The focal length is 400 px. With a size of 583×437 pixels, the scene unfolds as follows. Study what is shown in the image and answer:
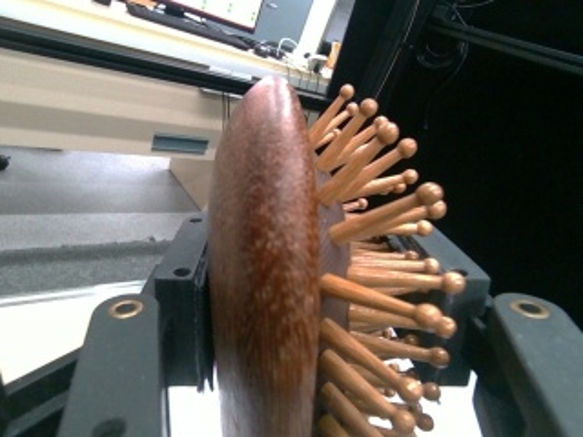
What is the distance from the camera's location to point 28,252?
118.7 cm

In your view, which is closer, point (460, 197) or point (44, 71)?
point (44, 71)

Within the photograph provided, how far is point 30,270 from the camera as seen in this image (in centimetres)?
113.2

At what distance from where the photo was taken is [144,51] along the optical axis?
114.7 cm

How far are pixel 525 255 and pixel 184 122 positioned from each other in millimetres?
1136

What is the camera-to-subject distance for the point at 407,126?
54.84 inches

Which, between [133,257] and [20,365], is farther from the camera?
[133,257]

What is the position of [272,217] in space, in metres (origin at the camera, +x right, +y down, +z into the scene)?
(-0.003, 0.000, 0.067)

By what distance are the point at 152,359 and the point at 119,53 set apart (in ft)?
3.037

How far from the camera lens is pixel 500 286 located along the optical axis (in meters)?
1.206

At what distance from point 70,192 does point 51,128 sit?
46.7 cm

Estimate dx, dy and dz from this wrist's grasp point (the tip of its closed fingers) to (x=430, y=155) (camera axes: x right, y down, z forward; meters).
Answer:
(0.465, -0.219, 1.252)

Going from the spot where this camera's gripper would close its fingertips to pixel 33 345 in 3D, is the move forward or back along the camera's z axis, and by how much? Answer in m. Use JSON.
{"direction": "forward", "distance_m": 0.186}

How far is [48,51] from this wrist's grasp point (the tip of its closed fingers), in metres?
0.872

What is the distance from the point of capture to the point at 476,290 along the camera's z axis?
0.274ft

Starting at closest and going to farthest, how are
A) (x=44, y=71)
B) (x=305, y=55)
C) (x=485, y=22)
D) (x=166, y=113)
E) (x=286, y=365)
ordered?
(x=286, y=365), (x=44, y=71), (x=485, y=22), (x=166, y=113), (x=305, y=55)

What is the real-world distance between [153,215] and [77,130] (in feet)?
1.697

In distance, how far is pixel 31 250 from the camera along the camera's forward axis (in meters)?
1.198

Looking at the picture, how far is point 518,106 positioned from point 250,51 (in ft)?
2.907

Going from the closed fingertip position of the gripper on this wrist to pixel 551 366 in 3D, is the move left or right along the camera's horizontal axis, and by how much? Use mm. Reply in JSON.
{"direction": "right", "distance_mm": 38}

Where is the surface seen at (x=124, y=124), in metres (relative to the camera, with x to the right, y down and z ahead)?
(-0.545, -0.307, 1.254)

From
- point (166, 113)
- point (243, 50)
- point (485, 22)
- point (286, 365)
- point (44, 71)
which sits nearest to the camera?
point (286, 365)

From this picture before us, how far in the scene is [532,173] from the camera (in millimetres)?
1117

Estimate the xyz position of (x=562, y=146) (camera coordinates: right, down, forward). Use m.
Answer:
(0.688, -0.184, 1.055)

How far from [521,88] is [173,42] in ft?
3.274

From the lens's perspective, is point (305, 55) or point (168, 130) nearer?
point (168, 130)

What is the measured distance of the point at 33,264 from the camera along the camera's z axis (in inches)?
45.46
